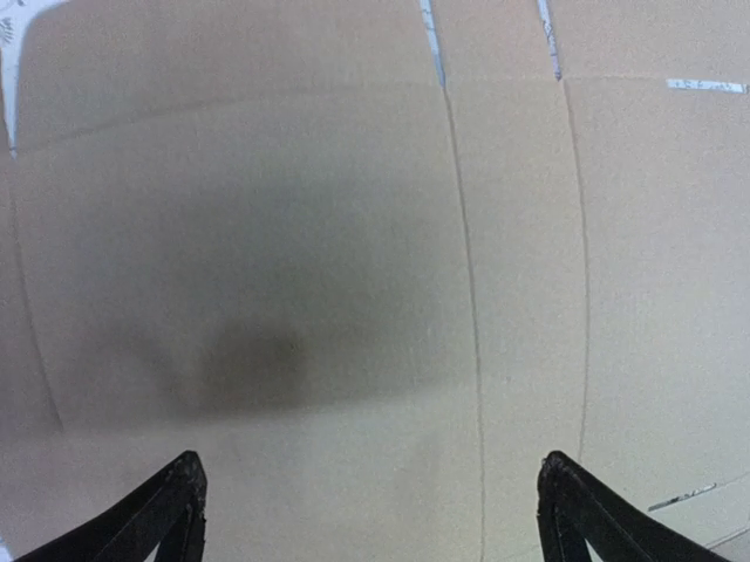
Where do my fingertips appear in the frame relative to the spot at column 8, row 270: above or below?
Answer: Below.
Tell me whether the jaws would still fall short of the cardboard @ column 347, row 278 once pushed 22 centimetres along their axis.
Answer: No.
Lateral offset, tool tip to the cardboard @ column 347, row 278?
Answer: 1.1 centimetres left.
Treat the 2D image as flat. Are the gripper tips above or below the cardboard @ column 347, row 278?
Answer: Below.
